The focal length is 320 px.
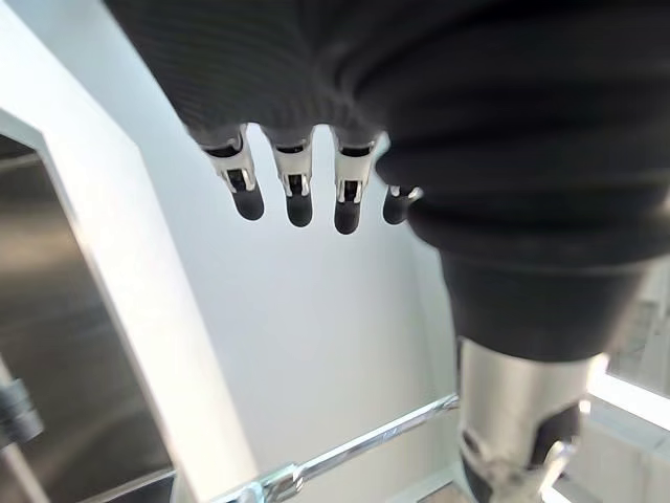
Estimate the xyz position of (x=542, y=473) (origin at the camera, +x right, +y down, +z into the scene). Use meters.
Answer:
(0.045, 0.049, 0.073)

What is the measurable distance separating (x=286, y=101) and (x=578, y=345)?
0.257 feet

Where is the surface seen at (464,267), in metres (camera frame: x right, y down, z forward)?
(0.024, 0.001, 0.065)

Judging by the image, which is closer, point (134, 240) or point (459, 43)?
point (459, 43)

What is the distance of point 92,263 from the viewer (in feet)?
1.244

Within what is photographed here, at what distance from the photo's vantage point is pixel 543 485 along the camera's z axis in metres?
0.084

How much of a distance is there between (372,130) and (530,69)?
42 mm

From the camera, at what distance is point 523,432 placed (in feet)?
0.240

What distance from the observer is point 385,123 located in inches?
2.38

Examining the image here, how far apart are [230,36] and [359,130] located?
0.173ft

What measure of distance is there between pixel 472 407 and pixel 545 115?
0.066 m

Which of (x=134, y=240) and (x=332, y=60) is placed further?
(x=134, y=240)

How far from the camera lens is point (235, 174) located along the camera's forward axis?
13.5 cm

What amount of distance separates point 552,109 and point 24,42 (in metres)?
0.602

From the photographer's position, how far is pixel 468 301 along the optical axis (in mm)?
68

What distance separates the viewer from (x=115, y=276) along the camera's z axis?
1.429 feet

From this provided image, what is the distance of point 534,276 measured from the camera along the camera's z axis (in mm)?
57

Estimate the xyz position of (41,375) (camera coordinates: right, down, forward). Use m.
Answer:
(-0.278, 0.105, 0.285)

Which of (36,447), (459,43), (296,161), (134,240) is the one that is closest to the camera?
(459,43)

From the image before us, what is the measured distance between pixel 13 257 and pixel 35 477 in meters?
0.205

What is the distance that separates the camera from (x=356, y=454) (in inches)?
16.78

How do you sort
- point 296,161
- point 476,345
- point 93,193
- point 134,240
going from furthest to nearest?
point 134,240
point 93,193
point 296,161
point 476,345

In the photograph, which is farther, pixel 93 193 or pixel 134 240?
pixel 134 240
